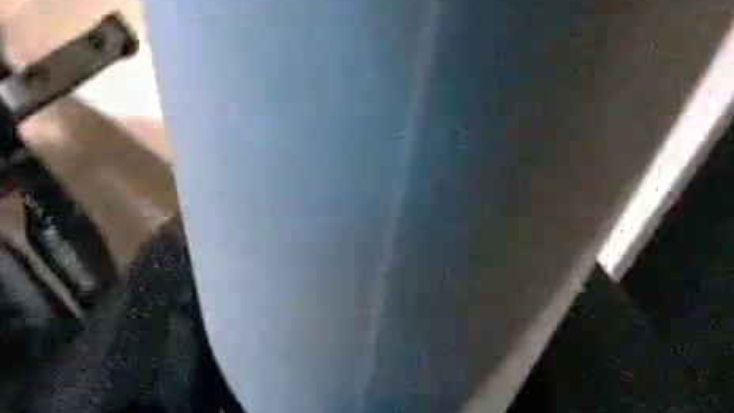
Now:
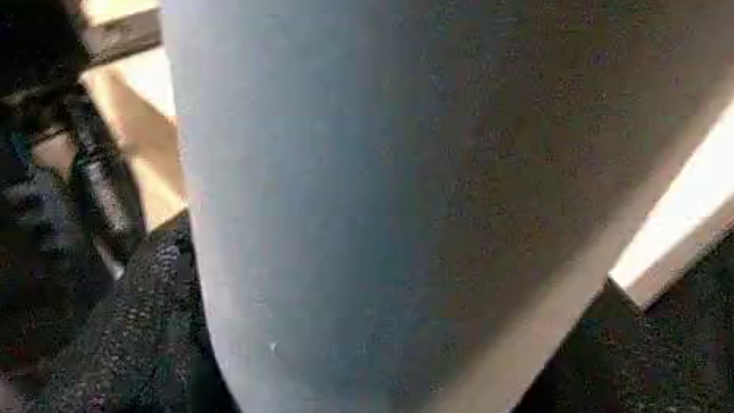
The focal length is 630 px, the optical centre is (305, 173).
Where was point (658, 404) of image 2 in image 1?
on the gripper
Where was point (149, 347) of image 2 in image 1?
on the gripper
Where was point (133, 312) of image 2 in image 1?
on the gripper
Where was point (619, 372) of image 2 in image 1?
on the gripper
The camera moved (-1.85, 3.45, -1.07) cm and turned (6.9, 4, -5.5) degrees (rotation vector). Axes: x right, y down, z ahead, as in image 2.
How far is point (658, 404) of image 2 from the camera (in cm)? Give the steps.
Match in image 1: it moves with the camera, so can't triangulate
Depth ≈ 6.8 cm
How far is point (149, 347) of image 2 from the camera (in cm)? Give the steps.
Match in image 1: it moves with the camera, so can't triangulate
Depth ≈ 7.3 cm
